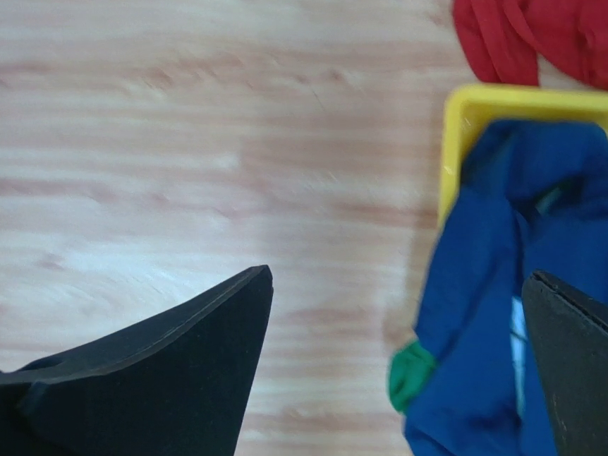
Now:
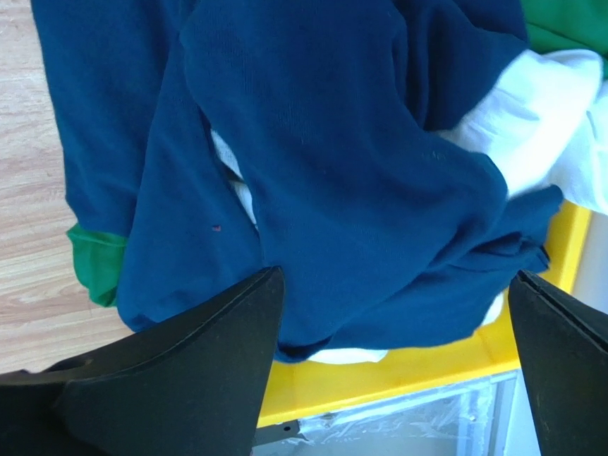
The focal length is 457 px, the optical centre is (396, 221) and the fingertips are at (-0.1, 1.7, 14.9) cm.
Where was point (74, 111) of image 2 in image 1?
[440, 279]
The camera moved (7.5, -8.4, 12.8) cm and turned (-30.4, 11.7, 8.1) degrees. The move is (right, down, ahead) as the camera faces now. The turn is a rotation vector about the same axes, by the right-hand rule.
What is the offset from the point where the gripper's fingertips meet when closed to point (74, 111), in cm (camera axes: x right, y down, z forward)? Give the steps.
Same point in image 1: (440, 279)
Lens distortion: small
Corrected for the turn = (440, 279) rotated by (30.4, -11.7, -8.1) degrees = (334, 25)
Parallax in x = 334 - 74 = 260 px
Pixels from centre = 334 - 396 = -62 px
Depth = (focal length * move right - pixels from centre * move ahead) / parallax = (457 * 7.5 - (-62) * 12.8) / 260 = (3427.5 - (-793.6)) / 260 = 4221.1 / 260 = 16.2 cm
Right of the camera ~ -11.6 cm
Down from the camera ~ -3.9 cm
From the fingertips = (right, down, depth) - fingertips = (-11.6, -3.9, 16.2) - (-0.1, 1.7, 14.9) = (-11.5, -5.6, 1.3) cm
Would closing now pinch that exact spot? no
